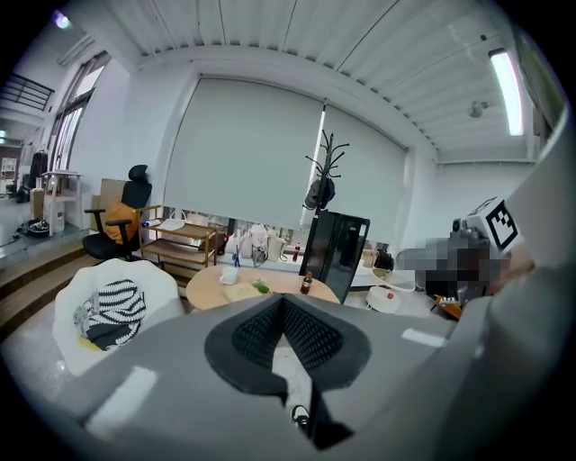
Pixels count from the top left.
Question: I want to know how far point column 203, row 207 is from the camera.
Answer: 1.43 m.

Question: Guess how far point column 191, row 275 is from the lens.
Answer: 1.27 m.

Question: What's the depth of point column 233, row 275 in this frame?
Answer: 0.79 m.

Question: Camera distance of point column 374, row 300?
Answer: 1.37 m.

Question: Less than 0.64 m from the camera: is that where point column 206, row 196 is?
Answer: Nope.

